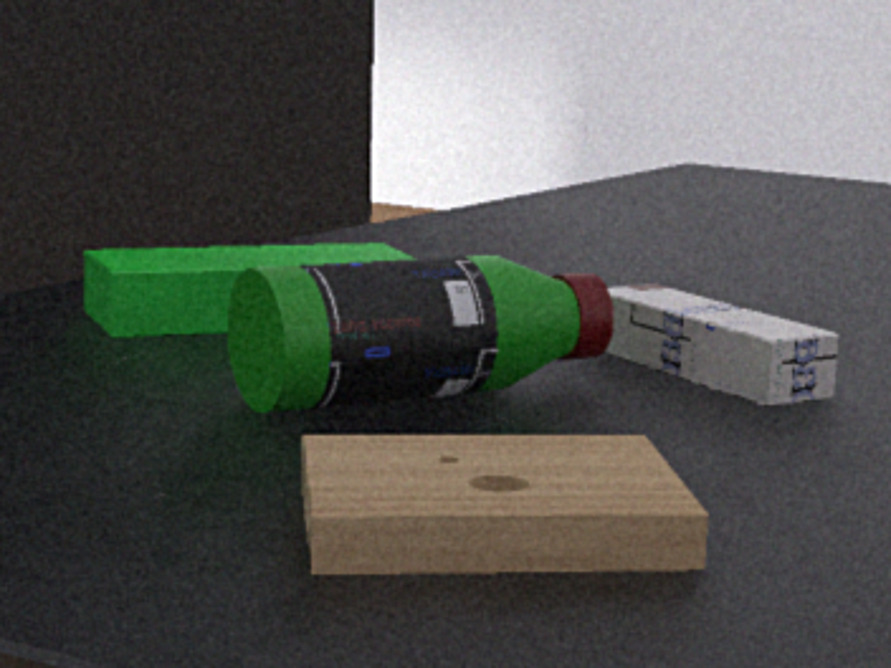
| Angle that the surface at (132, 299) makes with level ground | 90 deg |
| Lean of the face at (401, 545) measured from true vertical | 0 deg |
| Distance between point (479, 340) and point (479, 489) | 0.146 meters |
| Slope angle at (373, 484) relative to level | 0 deg |
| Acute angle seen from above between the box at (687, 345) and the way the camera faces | 32 deg |
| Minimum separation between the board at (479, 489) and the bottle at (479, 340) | 0.065 meters |
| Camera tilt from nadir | 78 deg |
